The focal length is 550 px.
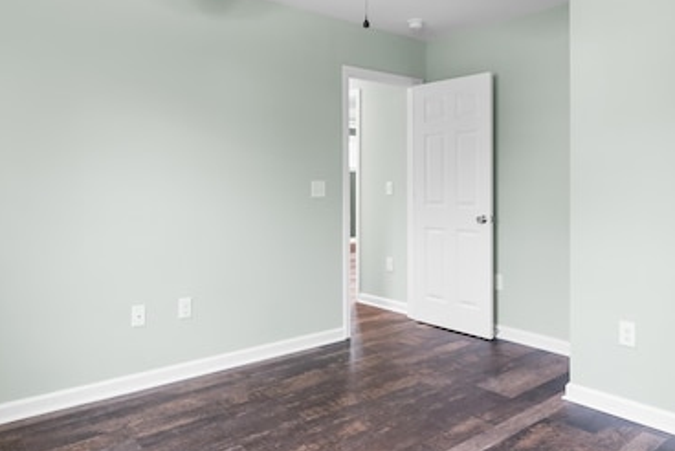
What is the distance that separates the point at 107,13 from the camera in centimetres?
304

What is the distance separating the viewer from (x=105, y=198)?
309 centimetres

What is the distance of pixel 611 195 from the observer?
9.08 feet

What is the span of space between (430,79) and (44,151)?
3017 mm

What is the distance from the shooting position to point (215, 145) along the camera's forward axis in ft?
11.4

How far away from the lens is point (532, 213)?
3.92 metres

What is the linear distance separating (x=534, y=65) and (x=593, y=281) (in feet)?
5.71

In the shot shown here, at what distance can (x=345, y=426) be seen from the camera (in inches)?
107

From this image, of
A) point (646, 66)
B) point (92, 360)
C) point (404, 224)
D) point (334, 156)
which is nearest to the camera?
point (646, 66)

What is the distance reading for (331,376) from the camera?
3.41 m

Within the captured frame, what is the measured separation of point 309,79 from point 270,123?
18.3 inches

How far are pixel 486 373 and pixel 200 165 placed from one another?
220cm

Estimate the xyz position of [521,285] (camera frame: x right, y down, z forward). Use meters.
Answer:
(1.37, 0.44, 4.02)

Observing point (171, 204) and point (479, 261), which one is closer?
point (171, 204)

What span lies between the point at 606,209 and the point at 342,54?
2.22 m

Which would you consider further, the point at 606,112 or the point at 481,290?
the point at 481,290

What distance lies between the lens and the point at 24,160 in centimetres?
284

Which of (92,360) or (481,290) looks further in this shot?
(481,290)

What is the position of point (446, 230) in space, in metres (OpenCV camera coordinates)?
(0.89, 0.03, 4.42)

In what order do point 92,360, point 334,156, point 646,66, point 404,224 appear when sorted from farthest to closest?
point 404,224
point 334,156
point 92,360
point 646,66

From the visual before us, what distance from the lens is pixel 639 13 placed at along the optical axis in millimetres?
2592

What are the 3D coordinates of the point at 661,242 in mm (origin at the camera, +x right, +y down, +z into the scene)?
(1563, 82, 2579)

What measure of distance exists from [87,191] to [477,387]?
2443 mm
